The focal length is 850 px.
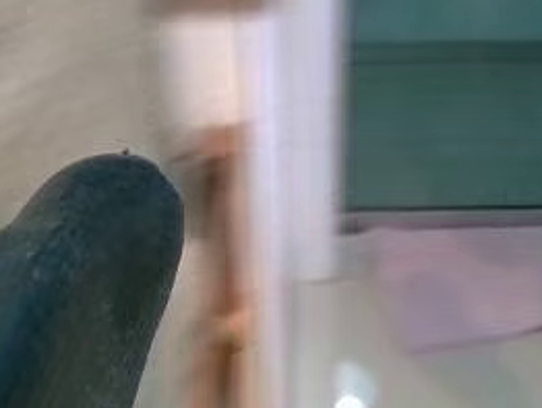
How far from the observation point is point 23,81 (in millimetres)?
243

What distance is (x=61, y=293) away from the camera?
73 millimetres

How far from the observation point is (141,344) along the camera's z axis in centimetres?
9.6

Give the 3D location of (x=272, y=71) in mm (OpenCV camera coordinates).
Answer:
(1, -104, 662)

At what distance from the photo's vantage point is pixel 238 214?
70.2 cm

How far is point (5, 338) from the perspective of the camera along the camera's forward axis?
67mm

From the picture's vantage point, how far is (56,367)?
7.1 cm

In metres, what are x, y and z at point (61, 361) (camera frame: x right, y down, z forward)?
(-0.017, 0.013, 0.072)

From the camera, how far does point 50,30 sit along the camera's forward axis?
26.5 cm

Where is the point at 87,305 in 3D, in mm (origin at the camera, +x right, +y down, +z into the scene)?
(-16, 9, 78)

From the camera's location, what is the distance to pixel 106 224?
0.085 m

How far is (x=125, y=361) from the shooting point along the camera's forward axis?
89 millimetres
